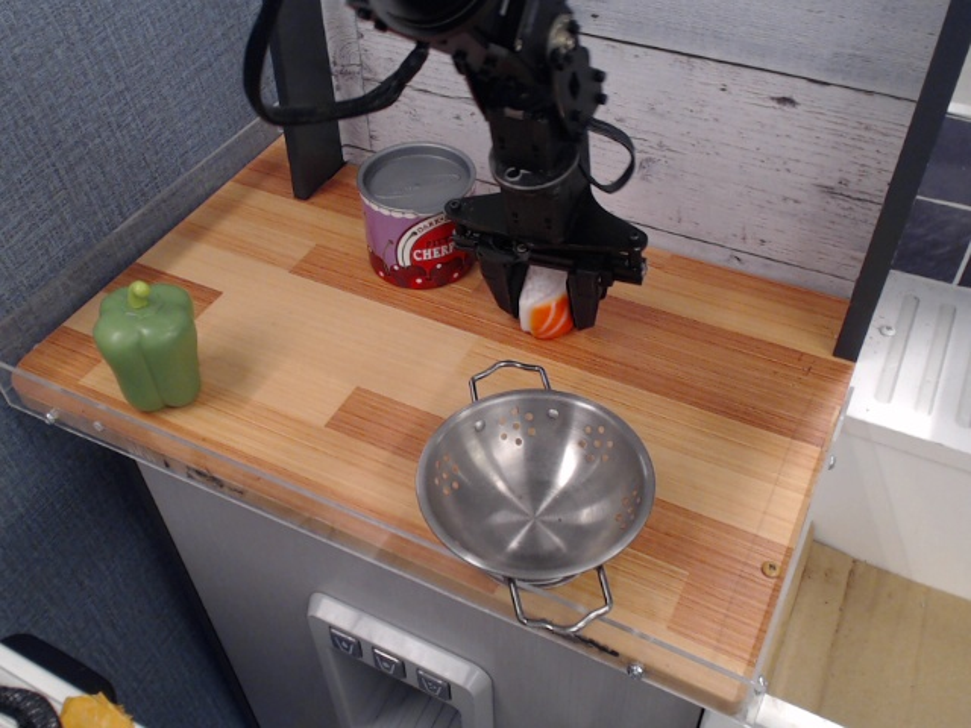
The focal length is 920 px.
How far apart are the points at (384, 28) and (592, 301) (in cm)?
18.3
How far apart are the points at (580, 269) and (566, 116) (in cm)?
9.4
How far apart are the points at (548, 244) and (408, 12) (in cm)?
17.4
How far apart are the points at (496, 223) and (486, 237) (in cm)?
1.5
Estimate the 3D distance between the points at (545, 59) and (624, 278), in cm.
13.7
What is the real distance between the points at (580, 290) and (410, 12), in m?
0.201
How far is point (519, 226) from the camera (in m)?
0.438
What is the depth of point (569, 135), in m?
0.386
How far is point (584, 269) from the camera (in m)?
0.446
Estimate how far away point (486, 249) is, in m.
0.462
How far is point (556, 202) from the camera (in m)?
0.415
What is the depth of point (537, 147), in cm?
38.9
